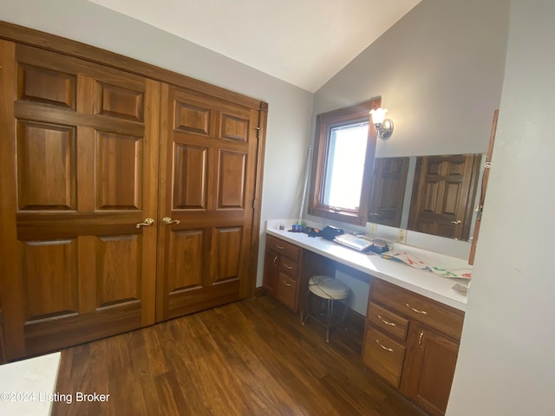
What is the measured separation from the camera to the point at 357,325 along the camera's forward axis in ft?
7.13

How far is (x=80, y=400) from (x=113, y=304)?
63 centimetres

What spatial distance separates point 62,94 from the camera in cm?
148

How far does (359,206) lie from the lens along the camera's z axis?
2.24 meters

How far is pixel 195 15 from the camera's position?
172cm

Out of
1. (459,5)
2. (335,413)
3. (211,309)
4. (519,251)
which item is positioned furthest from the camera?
(211,309)

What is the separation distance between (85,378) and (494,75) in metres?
3.29

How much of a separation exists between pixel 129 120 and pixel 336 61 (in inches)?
79.6

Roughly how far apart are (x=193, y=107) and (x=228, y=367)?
6.87 ft

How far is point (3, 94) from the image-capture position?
1331 mm

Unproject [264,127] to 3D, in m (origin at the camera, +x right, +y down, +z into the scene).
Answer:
(-0.14, -0.85, 2.37)

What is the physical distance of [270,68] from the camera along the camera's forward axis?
2.28 metres

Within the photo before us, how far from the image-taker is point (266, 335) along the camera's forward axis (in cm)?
194

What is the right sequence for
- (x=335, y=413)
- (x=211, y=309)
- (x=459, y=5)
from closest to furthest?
(x=335, y=413) < (x=459, y=5) < (x=211, y=309)

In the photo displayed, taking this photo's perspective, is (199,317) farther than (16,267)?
Yes

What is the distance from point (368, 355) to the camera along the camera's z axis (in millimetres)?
1575

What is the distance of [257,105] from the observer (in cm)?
229

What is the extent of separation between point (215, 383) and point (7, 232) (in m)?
1.64

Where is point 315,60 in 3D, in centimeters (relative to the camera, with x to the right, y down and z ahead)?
(38, -151, 227)

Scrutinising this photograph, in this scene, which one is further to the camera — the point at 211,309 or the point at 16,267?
the point at 211,309

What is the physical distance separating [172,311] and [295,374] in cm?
122

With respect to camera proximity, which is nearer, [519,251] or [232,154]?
[519,251]

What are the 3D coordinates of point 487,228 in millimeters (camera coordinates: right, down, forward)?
(683, 66, 722)
